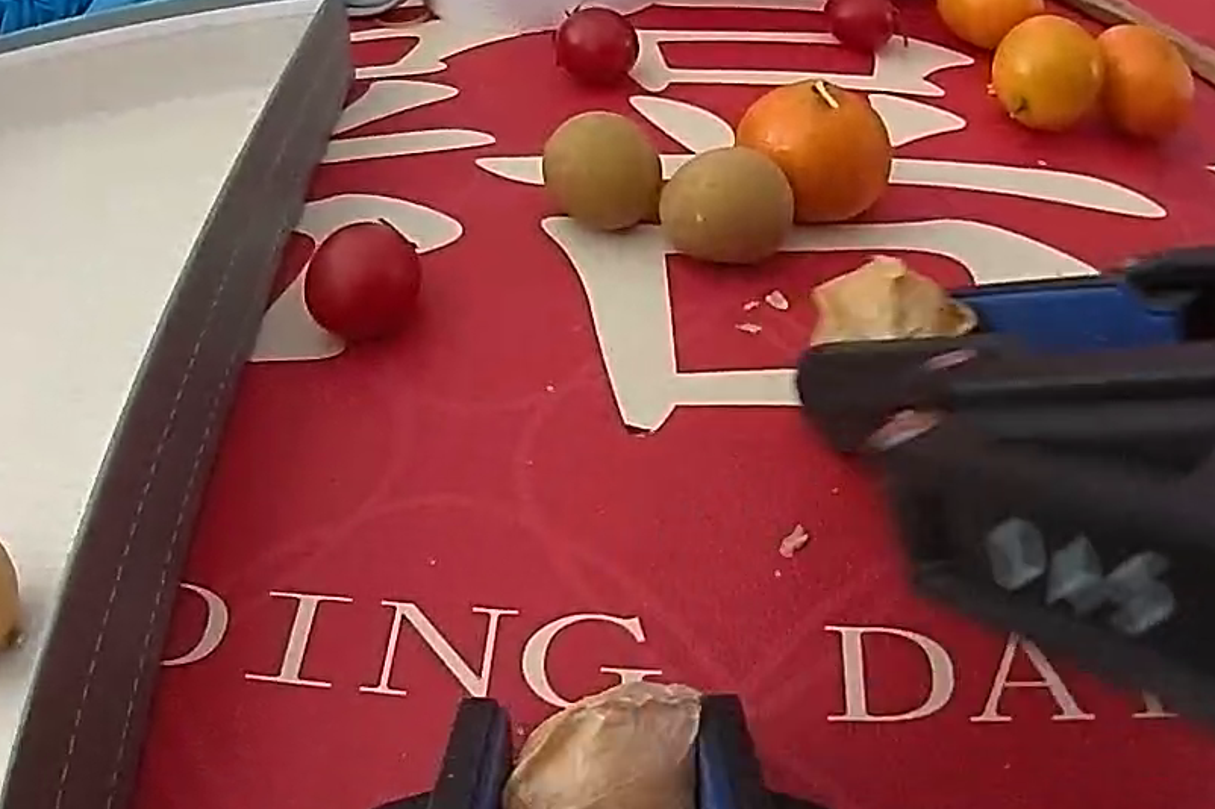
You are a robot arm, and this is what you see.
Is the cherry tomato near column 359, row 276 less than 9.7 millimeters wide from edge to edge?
No

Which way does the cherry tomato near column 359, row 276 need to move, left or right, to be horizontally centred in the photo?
Right

